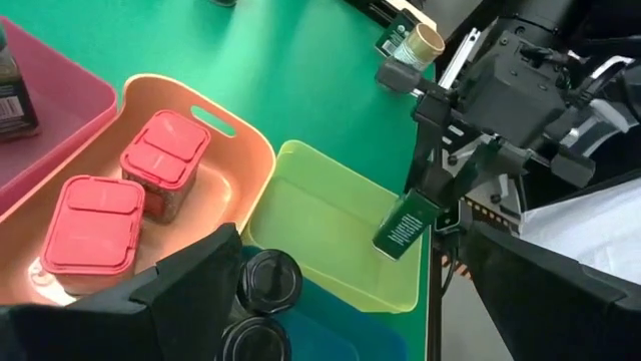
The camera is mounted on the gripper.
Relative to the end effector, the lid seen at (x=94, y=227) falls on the left.
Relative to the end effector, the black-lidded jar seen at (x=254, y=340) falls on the left.
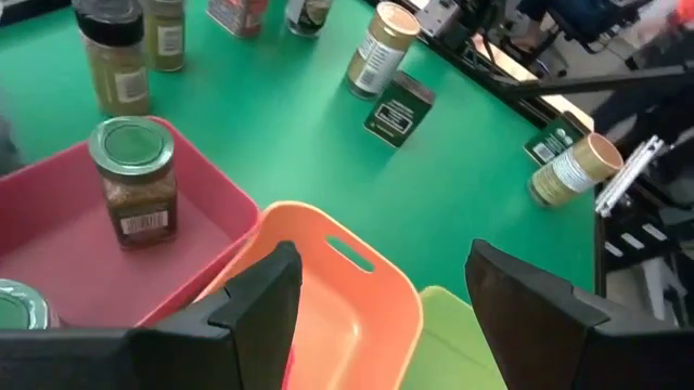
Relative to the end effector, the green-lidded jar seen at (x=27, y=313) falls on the left.
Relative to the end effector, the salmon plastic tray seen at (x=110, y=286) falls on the left.
